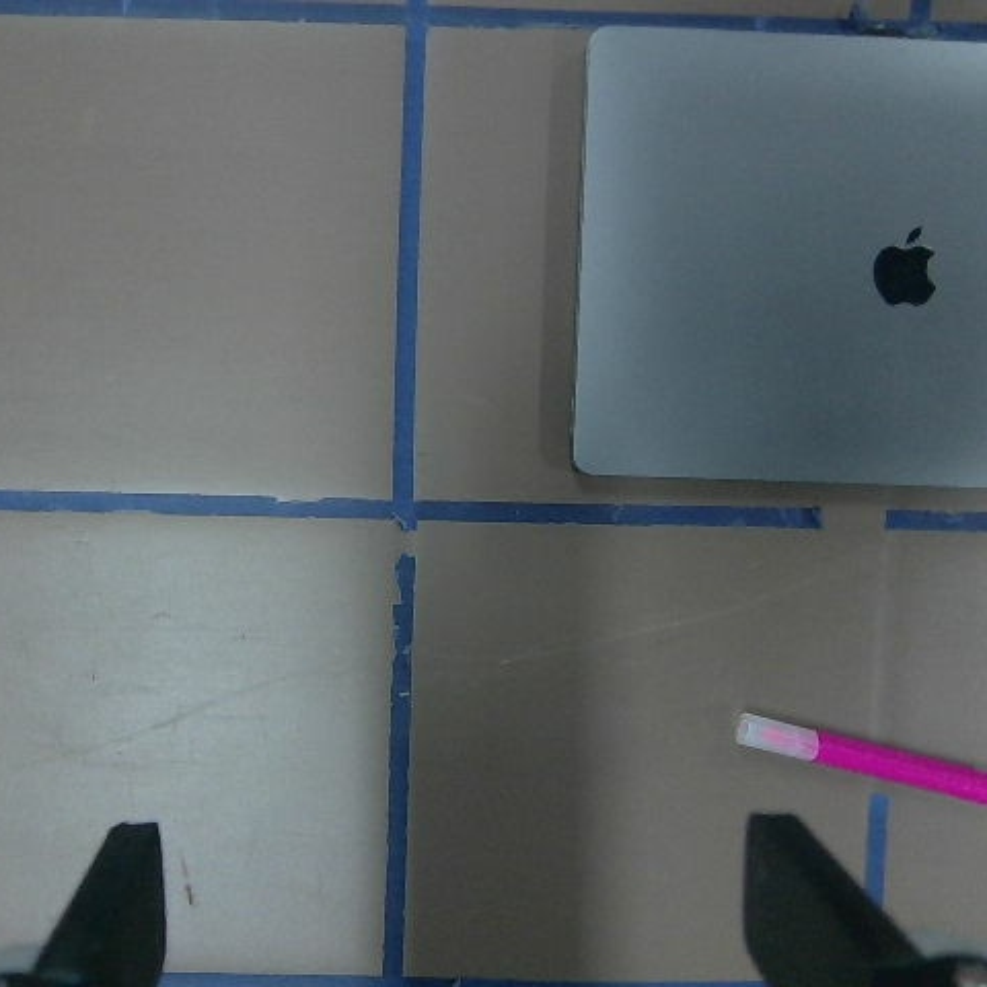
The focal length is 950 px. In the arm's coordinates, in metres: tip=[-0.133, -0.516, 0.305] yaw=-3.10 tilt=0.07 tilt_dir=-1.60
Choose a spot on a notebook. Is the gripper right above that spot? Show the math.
Notebook: pixel (805, 247)
Going straight down, the gripper lands at: (396, 592)
Offset right in the picture: about 0.199 m
Offset up in the picture: about 0.166 m
Picture right, in the arm's axes = (cos(yaw), sin(yaw)) = (cos(-3.10), sin(-3.10)) = (-0.999, -0.042)
Picture up, in the arm's axes = (-sin(yaw), cos(yaw)) = (0.042, -0.999)
Move = offset right * picture right + offset up * picture up = 0.199 * (-0.999, -0.042) + 0.166 * (0.042, -0.999) = (-0.192, -0.174) m
Goal = tip + move = (-0.133, -0.516) + (-0.192, -0.174) = (-0.325, -0.690) m
Length of the move = sqrt((-0.192)^2 + (-0.174)^2) = 0.259 m
Lined up (within 0.02 m)? 0.259 >= 0.02, so no
